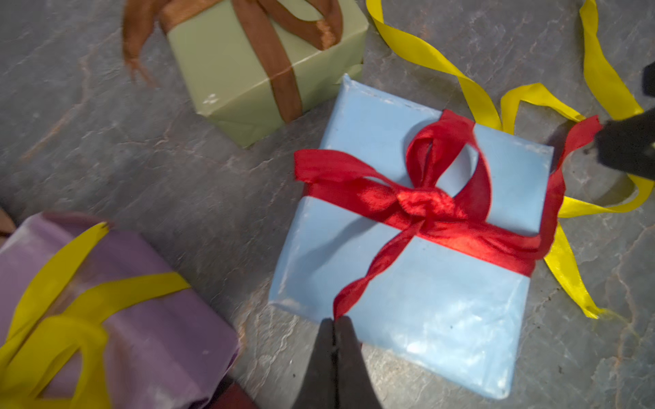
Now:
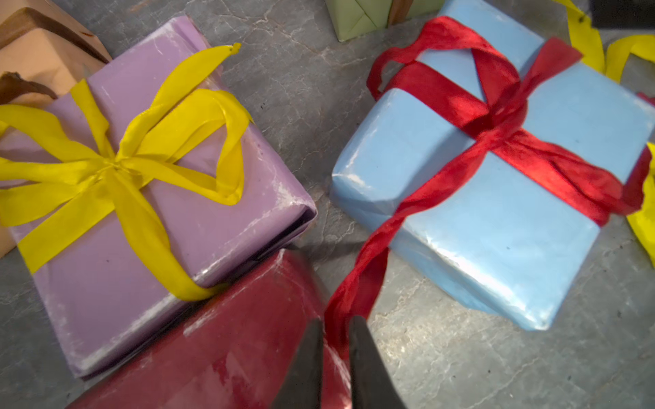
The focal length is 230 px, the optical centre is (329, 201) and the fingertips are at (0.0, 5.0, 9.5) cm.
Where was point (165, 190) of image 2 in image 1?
out of view
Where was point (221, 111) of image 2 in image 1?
[76, 336]
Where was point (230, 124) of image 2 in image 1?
[85, 350]
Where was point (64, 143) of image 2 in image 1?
out of view
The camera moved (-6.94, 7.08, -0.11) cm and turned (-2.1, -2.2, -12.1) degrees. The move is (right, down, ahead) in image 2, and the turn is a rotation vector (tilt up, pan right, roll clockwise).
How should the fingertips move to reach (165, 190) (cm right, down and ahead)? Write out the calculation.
Same point in image 1: out of view, so can't triangulate
Depth ≈ 11.9 cm
Right of the camera = (x - centre x) · depth / focal length = (165 - 329) · 11.9 / 230 = -8.5 cm
Down from the camera = (y - centre y) · depth / focal length = (190 - 201) · 11.9 / 230 = -0.6 cm
Offset = (right, down, depth) - fingertips = (-8.5, -0.6, 11.9) - (0.0, 5.0, 9.5) = (-8.5, -5.6, 2.4) cm
Is that point where the fingertips would close? no
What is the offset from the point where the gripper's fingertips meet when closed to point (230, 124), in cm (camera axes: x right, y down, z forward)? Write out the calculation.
Same point in image 1: (85, 350)
Lens distortion: small, but non-square pixels can throw off triangulation
Depth ≈ 11.2 cm
Right of the camera ≈ -4.9 cm
Down from the camera ≈ -3.5 cm
Offset = (right, down, depth) - fingertips = (-4.9, -3.5, 11.2) - (0.0, 5.0, 9.5) = (-4.9, -8.5, 1.7) cm
Is that point where the fingertips would close? no
